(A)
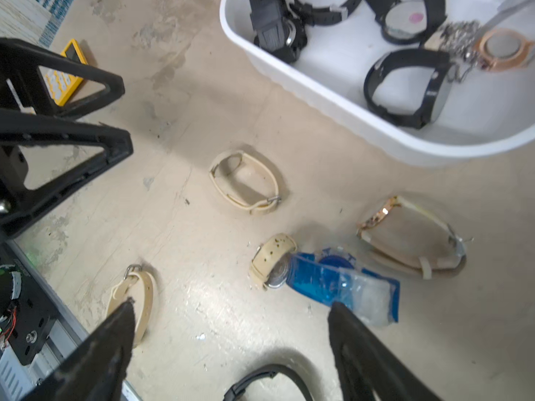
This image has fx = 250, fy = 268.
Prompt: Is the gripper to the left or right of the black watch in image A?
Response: left

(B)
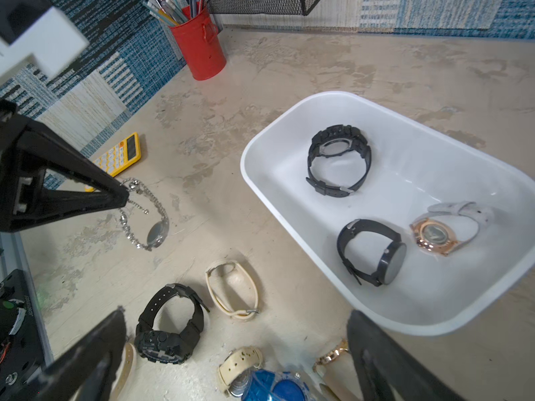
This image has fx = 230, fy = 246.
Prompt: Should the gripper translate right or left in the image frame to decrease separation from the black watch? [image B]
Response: left

